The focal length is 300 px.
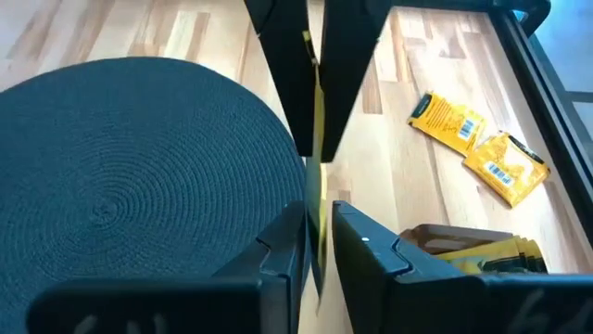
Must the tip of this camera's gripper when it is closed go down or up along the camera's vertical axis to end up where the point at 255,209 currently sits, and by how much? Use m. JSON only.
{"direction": "down", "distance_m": 0.022}

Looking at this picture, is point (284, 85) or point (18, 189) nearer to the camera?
point (284, 85)

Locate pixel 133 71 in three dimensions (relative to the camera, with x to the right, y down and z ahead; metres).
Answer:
(-0.187, -0.108, 0.348)

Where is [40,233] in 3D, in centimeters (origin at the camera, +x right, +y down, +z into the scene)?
(-21.8, 5.8, 25.5)

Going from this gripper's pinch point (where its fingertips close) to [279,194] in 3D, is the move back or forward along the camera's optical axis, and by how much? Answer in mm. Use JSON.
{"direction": "forward", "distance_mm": 177}

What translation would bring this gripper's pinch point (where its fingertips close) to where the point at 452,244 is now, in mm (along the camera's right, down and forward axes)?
(109, 41, 115)

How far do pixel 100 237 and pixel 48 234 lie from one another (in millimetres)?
44

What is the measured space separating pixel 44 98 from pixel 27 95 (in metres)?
0.019

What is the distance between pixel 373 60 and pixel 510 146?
0.606 ft

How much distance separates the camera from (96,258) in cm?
24.9

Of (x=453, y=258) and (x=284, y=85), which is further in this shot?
(x=453, y=258)

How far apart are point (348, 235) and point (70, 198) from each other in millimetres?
287

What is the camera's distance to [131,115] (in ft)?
1.044

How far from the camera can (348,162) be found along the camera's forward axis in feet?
1.018

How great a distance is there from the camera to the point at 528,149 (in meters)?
0.327

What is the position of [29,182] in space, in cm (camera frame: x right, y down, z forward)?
(-24.6, 1.6, 27.6)

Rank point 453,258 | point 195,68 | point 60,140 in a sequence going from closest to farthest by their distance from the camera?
1. point 453,258
2. point 60,140
3. point 195,68

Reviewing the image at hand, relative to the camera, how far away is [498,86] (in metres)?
0.375

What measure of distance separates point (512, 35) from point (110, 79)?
51.4 cm

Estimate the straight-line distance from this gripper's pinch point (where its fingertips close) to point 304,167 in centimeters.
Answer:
19.4

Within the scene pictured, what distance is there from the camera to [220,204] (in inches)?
10.94

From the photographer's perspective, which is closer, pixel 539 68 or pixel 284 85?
pixel 284 85

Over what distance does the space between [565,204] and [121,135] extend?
0.457 meters

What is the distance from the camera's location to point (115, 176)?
284mm

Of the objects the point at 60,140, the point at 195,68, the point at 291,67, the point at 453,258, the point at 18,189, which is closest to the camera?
the point at 291,67

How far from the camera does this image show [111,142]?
301 mm

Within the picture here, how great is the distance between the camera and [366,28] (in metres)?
0.065
